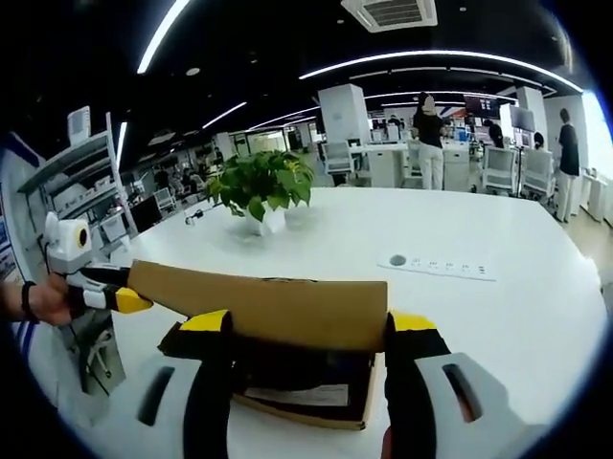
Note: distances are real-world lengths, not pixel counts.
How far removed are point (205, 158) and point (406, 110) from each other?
6.79 meters

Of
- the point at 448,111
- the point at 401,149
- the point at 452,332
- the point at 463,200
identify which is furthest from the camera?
the point at 448,111

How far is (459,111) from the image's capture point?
162.56 inches

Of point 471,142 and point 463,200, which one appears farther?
point 471,142

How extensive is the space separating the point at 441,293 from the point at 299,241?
1.394 feet

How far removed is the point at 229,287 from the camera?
129 millimetres

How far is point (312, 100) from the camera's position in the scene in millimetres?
5254

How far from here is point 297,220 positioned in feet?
2.55

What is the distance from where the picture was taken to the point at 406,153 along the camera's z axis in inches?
111.79

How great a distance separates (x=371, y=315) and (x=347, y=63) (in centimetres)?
433.4

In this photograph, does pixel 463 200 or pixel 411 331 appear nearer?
pixel 411 331

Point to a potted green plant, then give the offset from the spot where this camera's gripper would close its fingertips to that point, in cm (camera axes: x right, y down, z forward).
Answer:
[260,186], offset (-15.4, -17.3, 46.4)

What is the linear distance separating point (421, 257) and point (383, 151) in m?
2.77

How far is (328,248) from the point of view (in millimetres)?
550

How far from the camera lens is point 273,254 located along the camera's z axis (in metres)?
0.57

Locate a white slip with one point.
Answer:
(292, 394)

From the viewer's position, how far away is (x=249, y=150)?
5.89 meters

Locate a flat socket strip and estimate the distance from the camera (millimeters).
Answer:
(436, 263), 387 millimeters

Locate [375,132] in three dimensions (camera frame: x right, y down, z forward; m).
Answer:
(1.853, -2.527, 4.823)

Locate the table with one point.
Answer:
[498,316]

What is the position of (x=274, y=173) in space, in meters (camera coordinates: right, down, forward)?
(-0.100, -0.160, 0.597)
